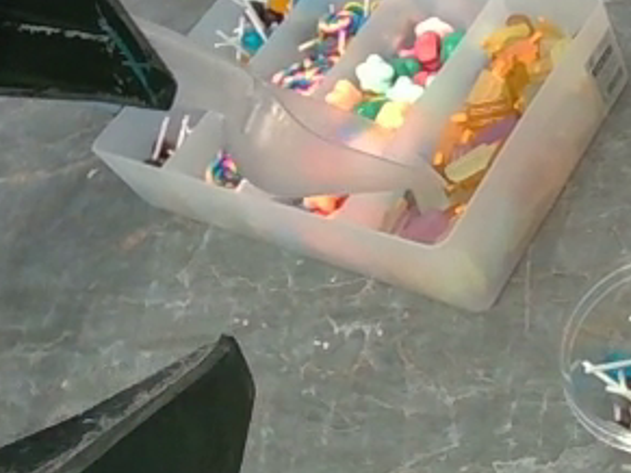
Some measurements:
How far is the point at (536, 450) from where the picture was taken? The camera is 39.7 centimeters from the point at (536, 450).
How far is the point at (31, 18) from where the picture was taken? The camera is 34.1 centimeters from the point at (31, 18).
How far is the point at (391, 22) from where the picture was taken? The camera is 57.0 centimeters from the point at (391, 22).
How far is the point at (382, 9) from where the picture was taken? The camera is 56.4 centimeters from the point at (382, 9).
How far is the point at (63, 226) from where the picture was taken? The camera is 68.9 centimeters from the point at (63, 226).
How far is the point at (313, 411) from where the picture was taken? The camera is 47.7 centimeters from the point at (313, 411).
